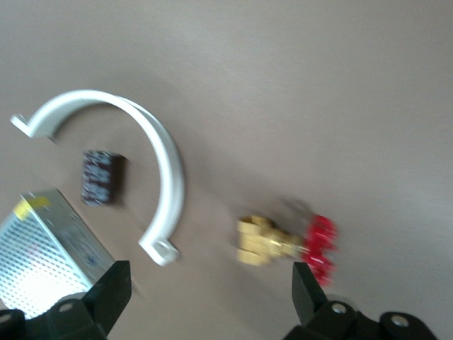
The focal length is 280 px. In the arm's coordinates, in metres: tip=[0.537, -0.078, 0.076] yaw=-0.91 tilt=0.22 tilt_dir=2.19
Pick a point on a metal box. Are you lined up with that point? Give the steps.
Metal box: at (42, 248)
Going straight down, the gripper lands at: (236, 235)
Offset right in the image ≈ -0.175 m
Offset up in the image ≈ -0.011 m
Image right, in the arm's axes = (cos(yaw), sin(yaw)) = (cos(-0.91), sin(-0.91)) = (0.614, -0.790)
Image up, in the arm's axes = (-sin(yaw), cos(yaw)) = (0.790, 0.614)
Move = offset right × image right + offset up × image up = -0.175 × (0.614, -0.790) + (-0.011) × (0.790, 0.614) = (-0.116, 0.131) m
New position = tip + move = (0.537, -0.078) + (-0.116, 0.131) = (0.421, 0.053) m
Distance to move = √((-0.116)² + 0.131²) = 0.175 m
Lined up (within 0.02 m)? 0.175 ≥ 0.02, so no
